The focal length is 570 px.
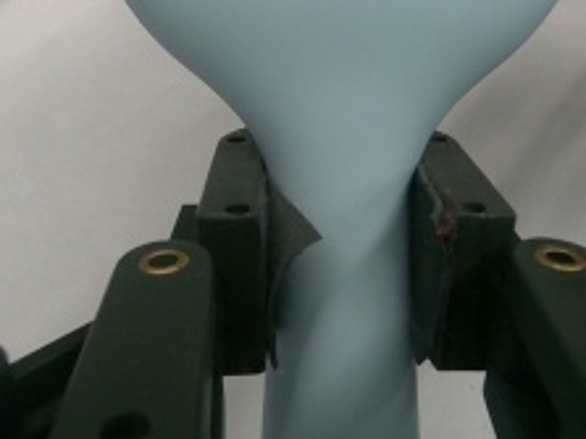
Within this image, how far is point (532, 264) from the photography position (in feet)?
0.24

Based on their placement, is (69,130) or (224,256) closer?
(224,256)

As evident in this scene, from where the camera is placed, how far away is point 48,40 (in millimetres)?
211

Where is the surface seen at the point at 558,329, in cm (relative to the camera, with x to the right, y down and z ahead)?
(2.9, 1.2, 6.3)

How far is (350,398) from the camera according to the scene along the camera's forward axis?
90 mm

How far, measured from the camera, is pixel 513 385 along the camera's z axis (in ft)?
0.24

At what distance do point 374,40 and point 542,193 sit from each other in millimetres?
145

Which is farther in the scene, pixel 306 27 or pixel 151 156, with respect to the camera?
pixel 151 156

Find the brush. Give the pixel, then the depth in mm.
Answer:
(337, 53), 77 mm

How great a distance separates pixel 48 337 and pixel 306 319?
94 millimetres

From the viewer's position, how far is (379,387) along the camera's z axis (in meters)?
0.09

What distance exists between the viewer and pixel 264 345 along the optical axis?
3.34 inches

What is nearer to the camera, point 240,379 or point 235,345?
point 235,345

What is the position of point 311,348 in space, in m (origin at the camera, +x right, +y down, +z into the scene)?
(0.003, 0.021, 0.092)

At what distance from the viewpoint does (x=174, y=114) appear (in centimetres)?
20.0

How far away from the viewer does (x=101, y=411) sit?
0.171ft

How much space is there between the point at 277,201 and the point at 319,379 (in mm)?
30

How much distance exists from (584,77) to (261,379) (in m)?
0.18
